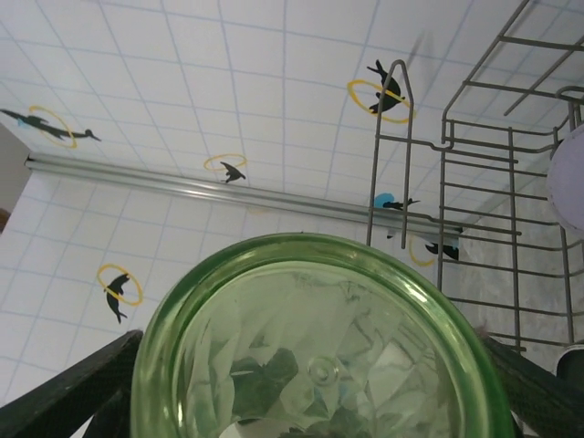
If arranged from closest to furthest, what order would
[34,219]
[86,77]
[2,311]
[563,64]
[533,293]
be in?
[563,64], [533,293], [86,77], [2,311], [34,219]

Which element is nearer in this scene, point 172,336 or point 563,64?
point 172,336

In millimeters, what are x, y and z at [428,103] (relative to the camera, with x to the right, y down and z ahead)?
(174, -152, 466)

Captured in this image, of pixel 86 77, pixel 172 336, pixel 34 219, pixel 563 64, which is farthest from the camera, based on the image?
pixel 34 219

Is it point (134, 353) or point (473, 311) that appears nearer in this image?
point (134, 353)

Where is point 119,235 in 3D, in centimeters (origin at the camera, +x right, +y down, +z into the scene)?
(-37.2, 3.5, 75.3)

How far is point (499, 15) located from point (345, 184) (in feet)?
1.29

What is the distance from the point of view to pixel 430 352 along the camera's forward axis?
0.08 metres

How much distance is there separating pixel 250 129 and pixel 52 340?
0.55m

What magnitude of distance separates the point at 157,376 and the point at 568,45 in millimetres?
455

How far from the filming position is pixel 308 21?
385mm

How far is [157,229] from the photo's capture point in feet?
2.50

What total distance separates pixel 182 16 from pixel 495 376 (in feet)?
1.51

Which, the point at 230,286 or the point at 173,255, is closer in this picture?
the point at 230,286

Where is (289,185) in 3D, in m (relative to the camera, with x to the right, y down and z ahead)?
(-0.012, -0.070, 0.740)

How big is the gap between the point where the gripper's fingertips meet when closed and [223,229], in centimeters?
69.3

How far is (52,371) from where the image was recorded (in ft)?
2.15

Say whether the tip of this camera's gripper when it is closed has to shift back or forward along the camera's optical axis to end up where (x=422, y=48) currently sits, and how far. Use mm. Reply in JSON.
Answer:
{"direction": "forward", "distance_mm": 297}

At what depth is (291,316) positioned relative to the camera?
0.293ft

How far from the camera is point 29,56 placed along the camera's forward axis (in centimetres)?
50.6

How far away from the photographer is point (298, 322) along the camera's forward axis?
0.292 ft

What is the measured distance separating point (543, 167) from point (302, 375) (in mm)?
545

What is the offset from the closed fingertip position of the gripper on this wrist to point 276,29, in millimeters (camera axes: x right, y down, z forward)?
(-24, -250, 307)

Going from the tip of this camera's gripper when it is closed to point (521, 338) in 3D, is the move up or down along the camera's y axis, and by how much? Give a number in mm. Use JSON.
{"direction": "down", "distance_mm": 89}

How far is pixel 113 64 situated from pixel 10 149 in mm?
423

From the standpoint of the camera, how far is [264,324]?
0.09 meters

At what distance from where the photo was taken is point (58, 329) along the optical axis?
681 mm
